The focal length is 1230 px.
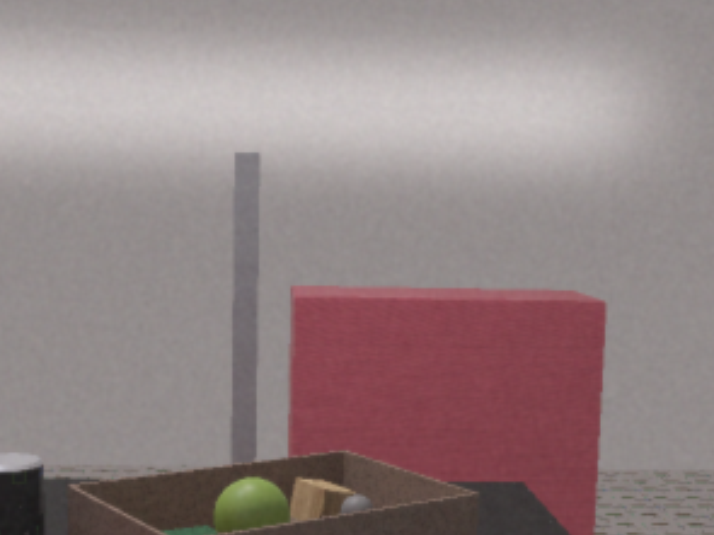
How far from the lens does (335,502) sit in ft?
4.75

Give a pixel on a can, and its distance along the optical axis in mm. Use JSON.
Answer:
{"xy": [8, 509], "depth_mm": 1287}

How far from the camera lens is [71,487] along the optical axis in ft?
4.41

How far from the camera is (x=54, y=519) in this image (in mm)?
1485

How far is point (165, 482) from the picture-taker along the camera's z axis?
4.666 feet

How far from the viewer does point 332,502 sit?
1.45 metres

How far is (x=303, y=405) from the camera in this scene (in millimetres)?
2965

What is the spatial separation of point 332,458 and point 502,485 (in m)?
0.29

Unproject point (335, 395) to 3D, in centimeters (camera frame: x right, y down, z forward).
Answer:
(-5.3, 31.3, 297.0)

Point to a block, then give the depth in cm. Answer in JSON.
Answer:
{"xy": [318, 499], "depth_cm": 144.5}

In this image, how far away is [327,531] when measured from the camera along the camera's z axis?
1.25 metres

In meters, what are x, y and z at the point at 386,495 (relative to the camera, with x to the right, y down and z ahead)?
(0.036, 0.281, 1.499)

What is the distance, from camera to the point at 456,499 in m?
1.35

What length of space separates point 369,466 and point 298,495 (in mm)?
103
